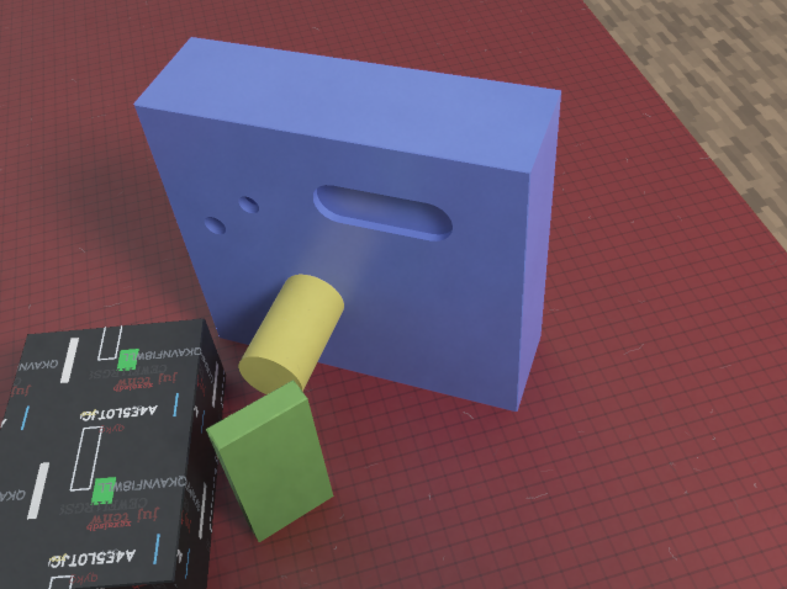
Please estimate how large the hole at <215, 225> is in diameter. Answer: approximately 0.5 inches
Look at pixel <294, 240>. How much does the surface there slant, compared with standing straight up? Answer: approximately 0°
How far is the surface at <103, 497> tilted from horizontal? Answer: approximately 0°
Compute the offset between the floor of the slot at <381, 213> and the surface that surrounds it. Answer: approximately 0.2 inches
